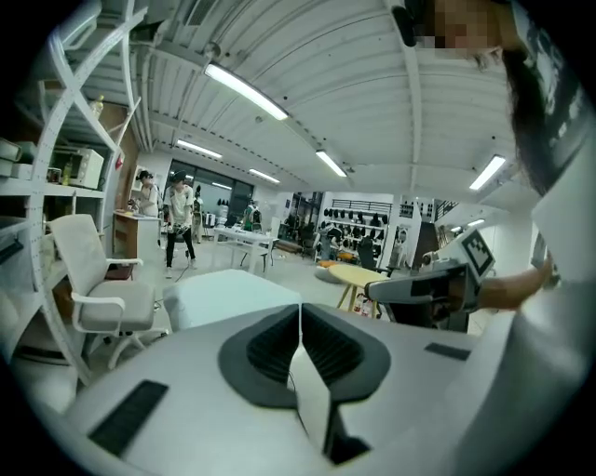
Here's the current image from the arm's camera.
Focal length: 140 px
(1) I'd like the distance from the camera to the point near (228, 293). Report lengths in cm. Round it. Digits only.
Solution: 59
(2) Not the pixel distance, the real one: how far is the point near (228, 293) from the surface at (301, 128)? Report lengths in cm. Round it. Digits only.
Solution: 285
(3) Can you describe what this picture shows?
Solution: A fisheye view from a gripper shows a large room with a desk chair, tables, shelves, long ceiling lights and several people, one of them close to the camera.
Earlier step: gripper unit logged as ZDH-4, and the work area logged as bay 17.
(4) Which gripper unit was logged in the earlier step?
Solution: The gripper unit was logged as ZDH-4.
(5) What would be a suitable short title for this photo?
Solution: Gripper's view of a busy workshop
(6) Depth comparison between the surface at (354, 132) and the surface at (200, 286): which is farther?
Solution: surface at (354, 132)
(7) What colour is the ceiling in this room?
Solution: The ceiling is white.
